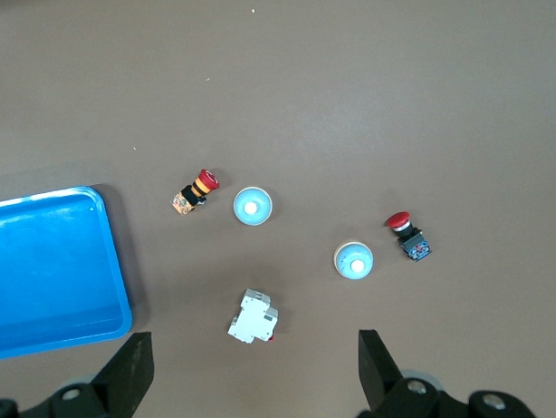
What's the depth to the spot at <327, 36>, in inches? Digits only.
21.8
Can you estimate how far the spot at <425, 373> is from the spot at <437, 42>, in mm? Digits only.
561
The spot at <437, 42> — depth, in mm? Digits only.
550
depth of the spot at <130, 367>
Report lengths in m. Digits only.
0.127
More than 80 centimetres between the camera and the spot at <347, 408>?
No
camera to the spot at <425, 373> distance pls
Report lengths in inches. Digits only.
24.4
